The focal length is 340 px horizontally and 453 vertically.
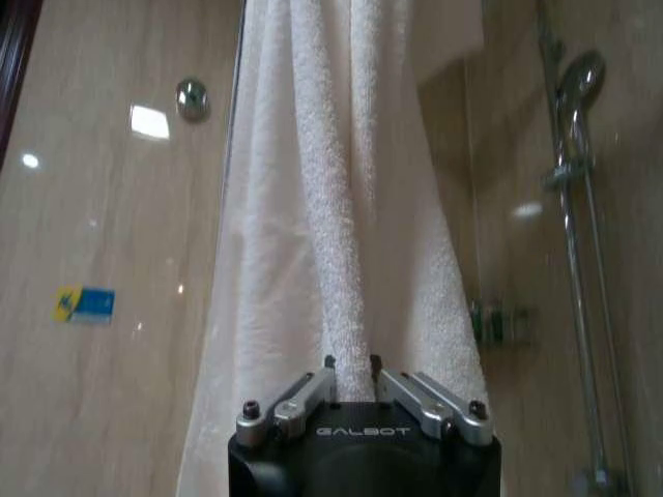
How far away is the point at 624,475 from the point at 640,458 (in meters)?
0.042

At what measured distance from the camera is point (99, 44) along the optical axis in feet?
3.019

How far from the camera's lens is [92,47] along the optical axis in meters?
0.914

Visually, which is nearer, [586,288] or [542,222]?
[586,288]

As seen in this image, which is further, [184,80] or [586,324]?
[184,80]

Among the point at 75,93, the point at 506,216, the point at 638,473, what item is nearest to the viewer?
the point at 638,473

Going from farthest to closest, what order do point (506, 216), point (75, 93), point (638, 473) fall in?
point (506, 216) → point (75, 93) → point (638, 473)

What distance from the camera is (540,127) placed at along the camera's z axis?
38.75 inches

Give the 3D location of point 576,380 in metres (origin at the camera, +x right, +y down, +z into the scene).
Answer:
(0.594, 0.242, 0.835)

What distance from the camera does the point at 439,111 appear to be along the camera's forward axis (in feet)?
3.923

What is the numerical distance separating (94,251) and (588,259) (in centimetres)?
120.6

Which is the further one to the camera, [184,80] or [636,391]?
[184,80]

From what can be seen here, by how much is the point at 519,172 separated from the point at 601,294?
1.287 feet

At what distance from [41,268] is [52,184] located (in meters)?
0.159

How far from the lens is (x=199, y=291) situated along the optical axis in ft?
2.893

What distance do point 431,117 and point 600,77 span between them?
1.586 feet

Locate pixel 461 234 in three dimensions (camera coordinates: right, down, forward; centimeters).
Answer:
(42.4, -4.2, 115.2)

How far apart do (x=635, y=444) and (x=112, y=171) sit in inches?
51.13

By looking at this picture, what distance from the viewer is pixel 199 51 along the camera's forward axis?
0.997m

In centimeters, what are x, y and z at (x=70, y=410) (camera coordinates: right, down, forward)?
(-60.3, 27.2, 75.7)

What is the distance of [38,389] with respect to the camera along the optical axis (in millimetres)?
748

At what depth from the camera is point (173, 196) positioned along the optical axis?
90.6 cm

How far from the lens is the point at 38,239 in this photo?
80.1 centimetres
